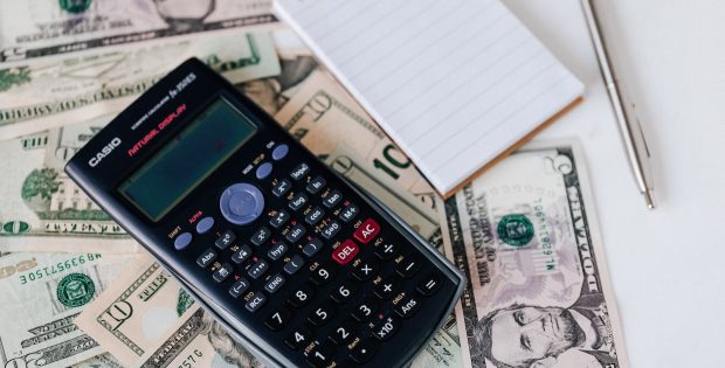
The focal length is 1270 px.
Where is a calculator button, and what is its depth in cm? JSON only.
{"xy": [241, 203], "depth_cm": 55.2}
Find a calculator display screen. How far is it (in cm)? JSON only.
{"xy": [187, 159], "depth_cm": 56.2}
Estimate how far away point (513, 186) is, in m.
0.58
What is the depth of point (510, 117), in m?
0.58
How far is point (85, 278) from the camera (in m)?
0.57
